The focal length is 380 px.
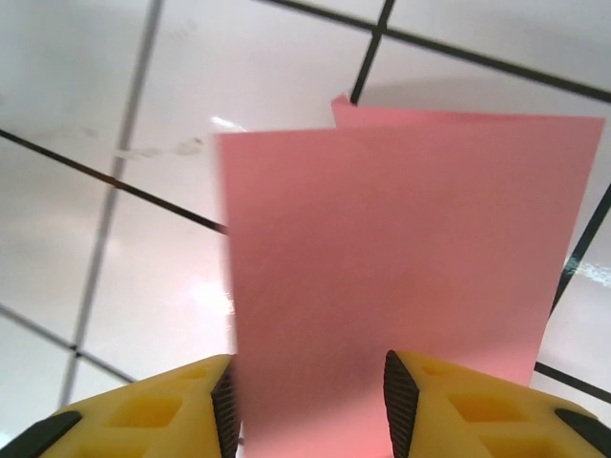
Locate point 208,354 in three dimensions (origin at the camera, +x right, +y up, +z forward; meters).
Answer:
(-0.049, -0.061, 0.189)

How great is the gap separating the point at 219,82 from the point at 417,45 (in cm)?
8.5

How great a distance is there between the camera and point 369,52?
14.9 centimetres

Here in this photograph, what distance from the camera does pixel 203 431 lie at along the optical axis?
0.07 metres

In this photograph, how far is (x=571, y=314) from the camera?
0.14m

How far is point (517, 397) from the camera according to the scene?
66 millimetres

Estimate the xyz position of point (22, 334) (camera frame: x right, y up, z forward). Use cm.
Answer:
(-16.8, -6.0, 22.2)

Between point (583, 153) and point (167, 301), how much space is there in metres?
0.19

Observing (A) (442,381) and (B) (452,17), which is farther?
(B) (452,17)

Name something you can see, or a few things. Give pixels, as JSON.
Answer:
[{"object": "paper plane", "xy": [401, 239]}]

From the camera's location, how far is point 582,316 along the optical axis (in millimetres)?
143

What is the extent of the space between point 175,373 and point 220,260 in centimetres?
10.4

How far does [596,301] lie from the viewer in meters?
0.14

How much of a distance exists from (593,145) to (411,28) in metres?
0.08

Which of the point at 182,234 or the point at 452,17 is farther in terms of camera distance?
the point at 182,234

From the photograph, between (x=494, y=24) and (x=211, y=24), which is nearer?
(x=494, y=24)

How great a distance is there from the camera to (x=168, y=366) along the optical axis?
0.20 meters

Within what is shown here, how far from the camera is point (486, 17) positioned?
137mm
